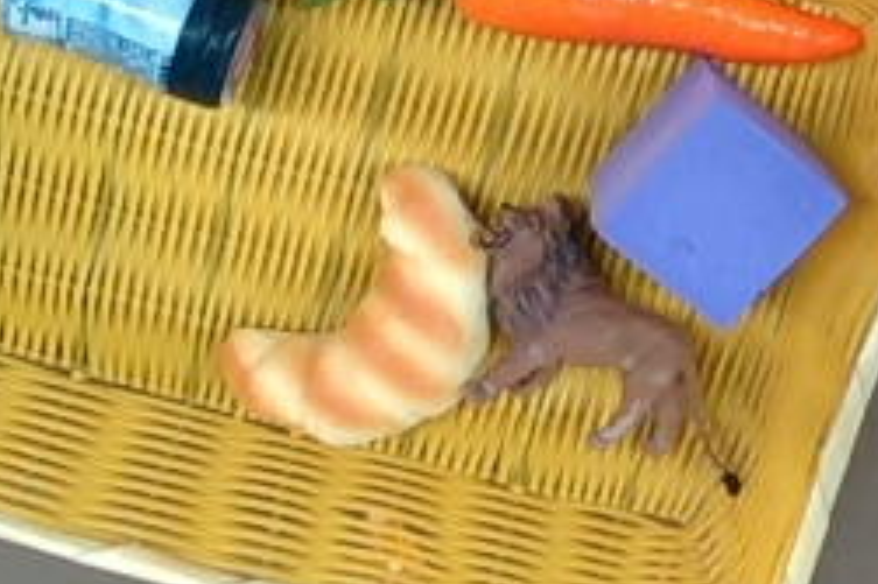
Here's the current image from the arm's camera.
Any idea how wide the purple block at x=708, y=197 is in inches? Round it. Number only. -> 3
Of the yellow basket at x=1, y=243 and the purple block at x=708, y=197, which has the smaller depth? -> purple block
